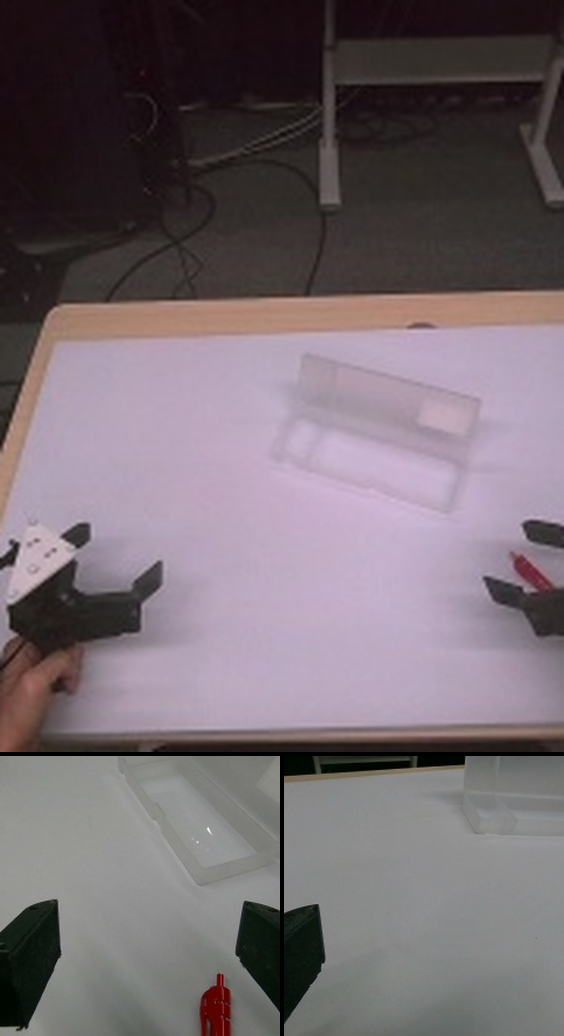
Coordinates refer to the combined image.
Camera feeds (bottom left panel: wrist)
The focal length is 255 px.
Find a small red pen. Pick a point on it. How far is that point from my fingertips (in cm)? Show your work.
Where the fingertips would meet: at (143, 910), depth ~ 11.2 cm
Small red pen: at (215, 1007), depth ~ 14.0 cm
Forward = object depth - fingertip depth = 14.0 - 11.2 = 2.8 cm
Right of the fingertips ~ 4.2 cm
Down from the fingertips ~ 5.6 cm
Total distance = sqrt(forward**2 + right**2 + down**2) = sqrt(2.8**2 + 4.2**2 + 5.6**2) = 7.5 cm
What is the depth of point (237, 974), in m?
0.160
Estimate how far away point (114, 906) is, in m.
0.196
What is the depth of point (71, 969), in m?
0.167
